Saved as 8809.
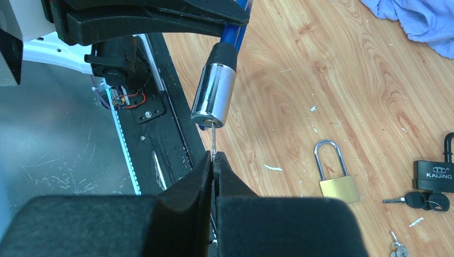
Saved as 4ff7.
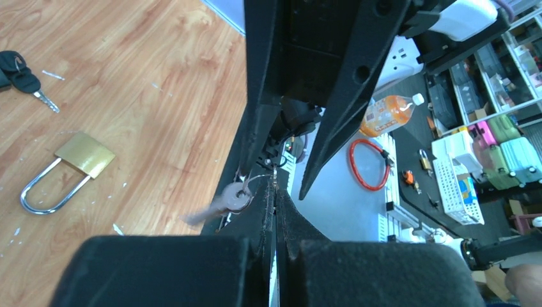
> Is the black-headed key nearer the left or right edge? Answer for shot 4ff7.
left
